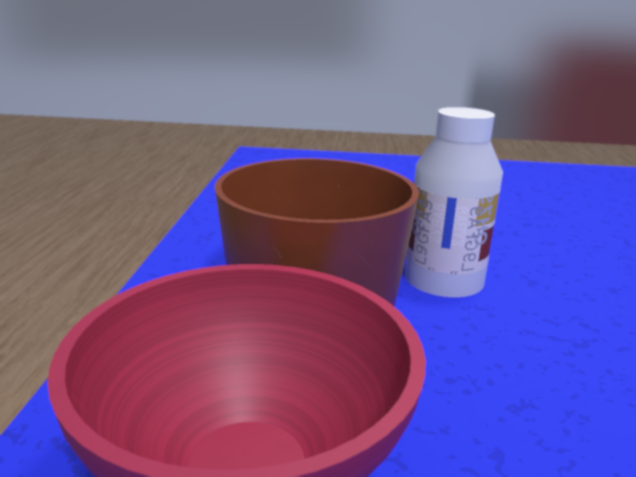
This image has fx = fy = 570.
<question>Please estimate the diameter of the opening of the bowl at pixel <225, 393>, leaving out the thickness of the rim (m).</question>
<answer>0.108 meters</answer>
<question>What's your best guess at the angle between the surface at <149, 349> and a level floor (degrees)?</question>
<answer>61 degrees</answer>
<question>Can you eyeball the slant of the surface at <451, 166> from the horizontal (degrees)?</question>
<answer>61 degrees</answer>
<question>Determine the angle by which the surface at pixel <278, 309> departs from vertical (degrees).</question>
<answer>25 degrees</answer>
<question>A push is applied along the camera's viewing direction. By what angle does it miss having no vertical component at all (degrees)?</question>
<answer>23 degrees</answer>
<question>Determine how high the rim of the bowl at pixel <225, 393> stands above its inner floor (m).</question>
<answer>0.051 meters</answer>
